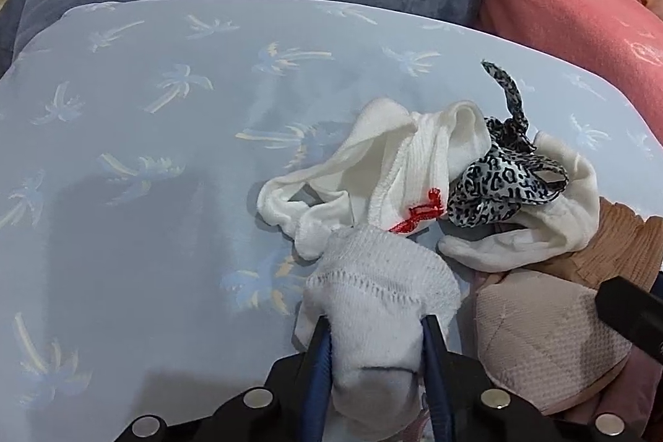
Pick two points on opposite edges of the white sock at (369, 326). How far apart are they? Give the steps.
Physical size ≈ 5.9 cm
Opposite edges: (337, 409), (404, 237)
Apparent size = √((404 - 337)² + (409 - 237)²) = 185 px
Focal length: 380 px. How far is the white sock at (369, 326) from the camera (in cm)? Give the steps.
Depth = focal length · physical size / apparent size = 380 · 5.9 / 185 = 12.1 cm
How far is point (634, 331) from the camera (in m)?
0.108
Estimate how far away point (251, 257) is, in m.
0.161
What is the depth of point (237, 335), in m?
0.141
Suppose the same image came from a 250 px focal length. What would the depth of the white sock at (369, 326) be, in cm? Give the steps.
Depth = focal length · physical size / apparent size = 250 · 5.9 / 185 = 8.0 cm
